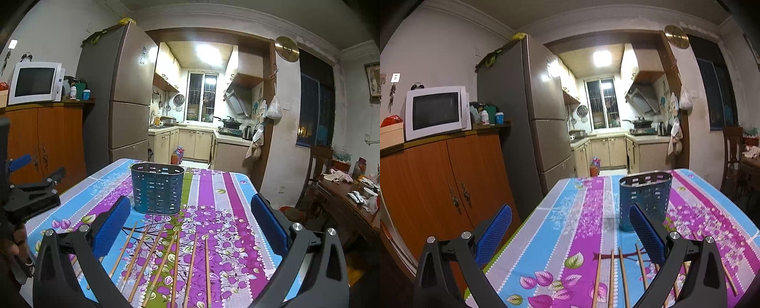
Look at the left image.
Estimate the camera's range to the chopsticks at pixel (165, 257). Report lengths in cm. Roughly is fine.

The depth is 26cm.

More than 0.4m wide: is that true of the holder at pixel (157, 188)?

No.

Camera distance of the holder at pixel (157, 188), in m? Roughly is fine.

Looks like 0.39m.

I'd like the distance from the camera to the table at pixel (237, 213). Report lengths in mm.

Around 448mm.

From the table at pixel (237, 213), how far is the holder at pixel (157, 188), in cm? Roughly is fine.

I'd say 28cm.

